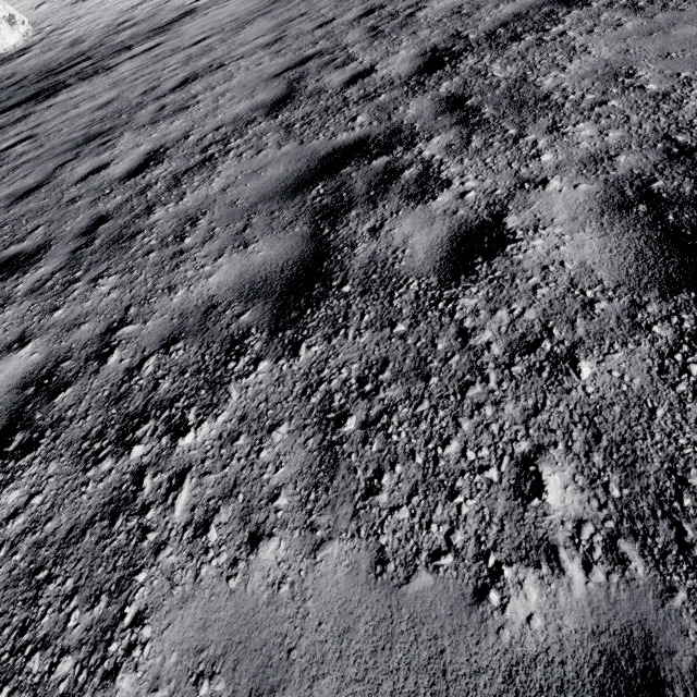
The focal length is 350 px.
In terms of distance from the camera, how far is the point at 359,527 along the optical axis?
1.40 meters

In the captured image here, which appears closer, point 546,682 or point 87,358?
point 546,682

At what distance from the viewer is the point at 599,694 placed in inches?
39.0

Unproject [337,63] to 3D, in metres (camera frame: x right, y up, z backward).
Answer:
(-0.18, 4.47, -5.46)

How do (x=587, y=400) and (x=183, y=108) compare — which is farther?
(x=183, y=108)

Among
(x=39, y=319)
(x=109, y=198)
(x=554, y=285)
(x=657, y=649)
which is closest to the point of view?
(x=657, y=649)

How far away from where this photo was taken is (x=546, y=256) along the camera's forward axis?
6.62ft

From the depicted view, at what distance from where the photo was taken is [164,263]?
3.06 m

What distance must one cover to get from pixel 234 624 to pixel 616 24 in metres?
6.12

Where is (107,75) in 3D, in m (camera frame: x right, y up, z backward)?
(-7.14, 8.07, -10.31)

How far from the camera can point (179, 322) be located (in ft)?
8.18

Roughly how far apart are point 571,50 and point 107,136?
718 cm

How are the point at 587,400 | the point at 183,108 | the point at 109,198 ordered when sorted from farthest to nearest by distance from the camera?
the point at 183,108
the point at 109,198
the point at 587,400

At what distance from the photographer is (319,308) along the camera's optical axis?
7.30 ft

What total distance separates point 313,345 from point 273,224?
148cm

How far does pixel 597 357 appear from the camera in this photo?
1.58 metres

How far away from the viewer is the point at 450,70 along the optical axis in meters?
4.16

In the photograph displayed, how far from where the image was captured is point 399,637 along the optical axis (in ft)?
3.83

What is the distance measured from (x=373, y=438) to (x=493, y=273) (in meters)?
1.20

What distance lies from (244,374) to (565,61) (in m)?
4.39

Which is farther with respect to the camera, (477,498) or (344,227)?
(344,227)

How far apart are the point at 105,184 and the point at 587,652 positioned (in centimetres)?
632

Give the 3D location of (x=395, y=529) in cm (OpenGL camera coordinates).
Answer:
(19, -71, -136)
